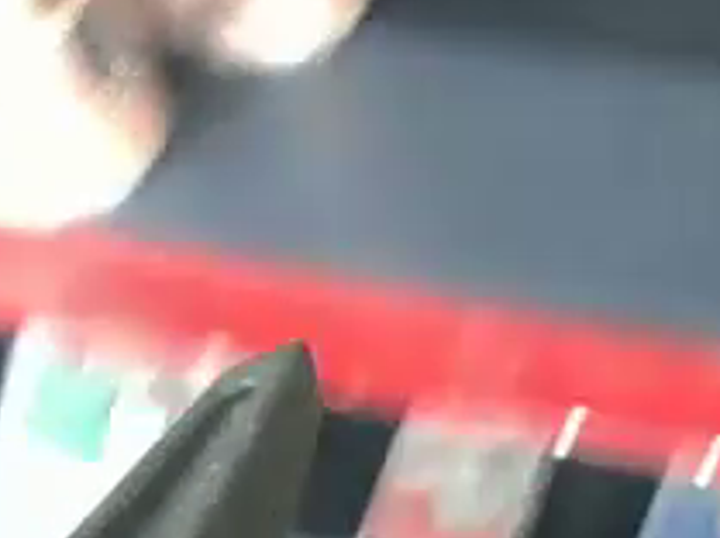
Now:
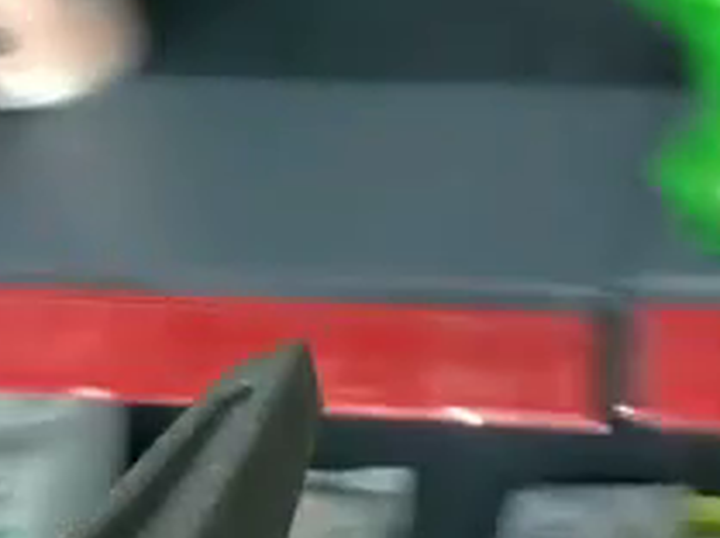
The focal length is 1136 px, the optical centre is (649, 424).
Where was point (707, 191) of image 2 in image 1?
out of view
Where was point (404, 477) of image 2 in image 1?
hidden
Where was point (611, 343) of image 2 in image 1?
out of view
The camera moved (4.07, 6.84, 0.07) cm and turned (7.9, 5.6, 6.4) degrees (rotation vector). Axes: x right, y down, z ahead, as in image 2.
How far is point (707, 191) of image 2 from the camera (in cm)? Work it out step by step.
In image 1: out of view, so can't triangulate
Depth by eye ≈ 36.5 cm
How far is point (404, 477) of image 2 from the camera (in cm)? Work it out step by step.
In image 1: hidden, so can't triangulate
Depth by eye ≈ 82.6 cm
